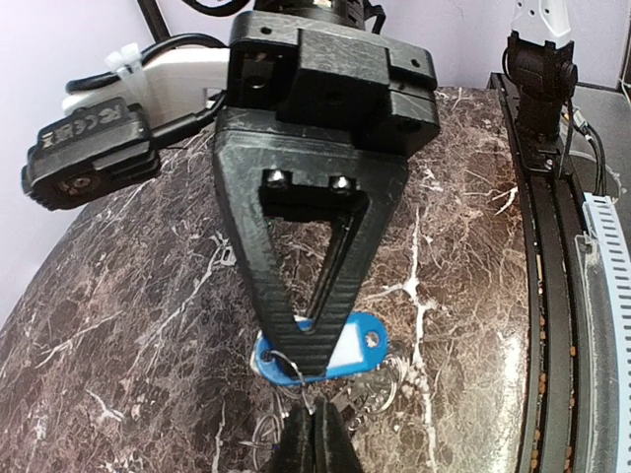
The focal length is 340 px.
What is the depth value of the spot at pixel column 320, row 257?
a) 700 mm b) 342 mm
b
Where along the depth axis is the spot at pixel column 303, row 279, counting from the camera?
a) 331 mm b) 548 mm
a
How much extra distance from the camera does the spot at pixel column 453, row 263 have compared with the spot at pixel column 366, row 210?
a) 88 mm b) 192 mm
b
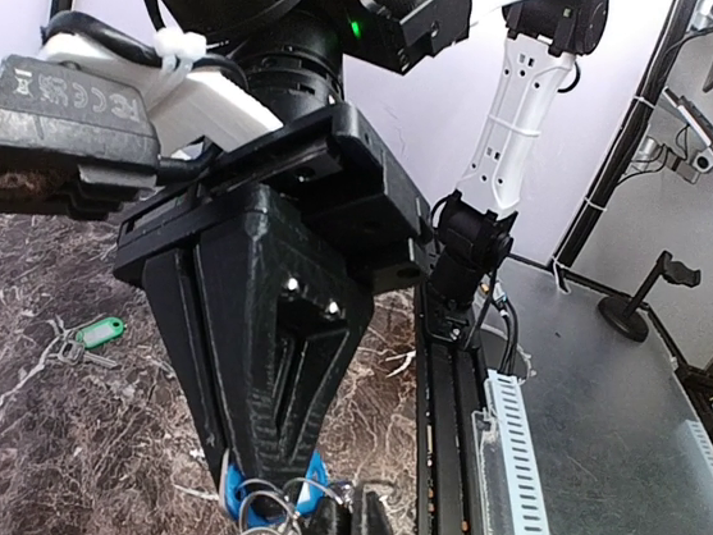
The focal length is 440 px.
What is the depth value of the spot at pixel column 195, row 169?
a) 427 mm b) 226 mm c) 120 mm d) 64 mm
c
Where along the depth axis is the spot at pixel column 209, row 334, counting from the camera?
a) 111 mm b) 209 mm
a
